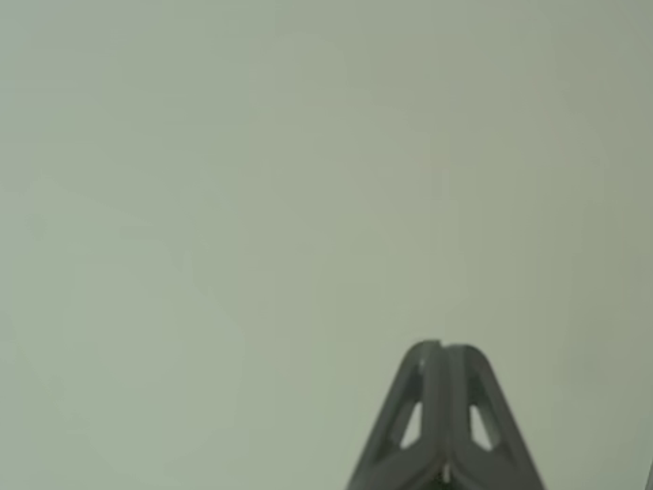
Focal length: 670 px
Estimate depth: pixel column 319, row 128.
about 68.6 centimetres
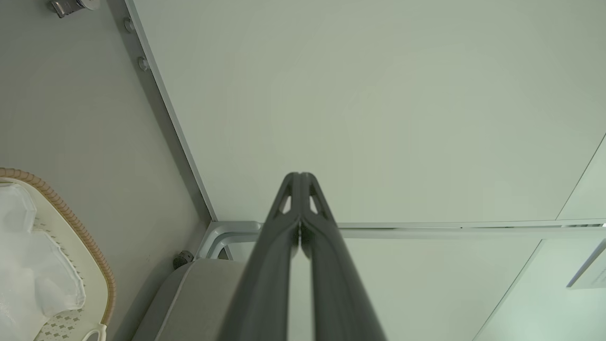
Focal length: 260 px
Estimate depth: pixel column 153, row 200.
about 71.4 centimetres
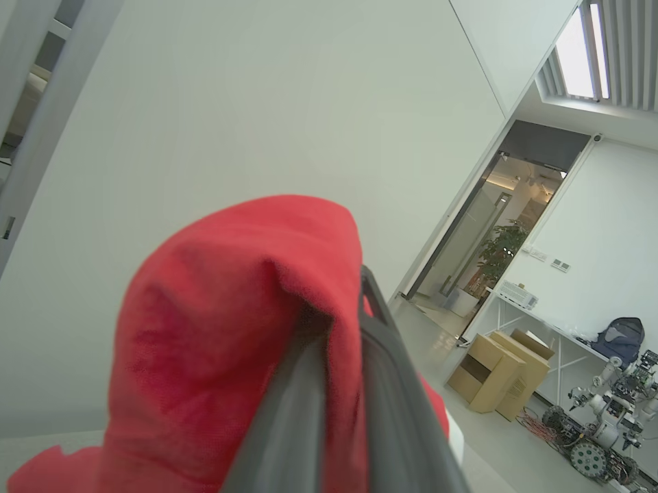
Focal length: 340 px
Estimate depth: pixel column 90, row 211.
about 51.4 centimetres
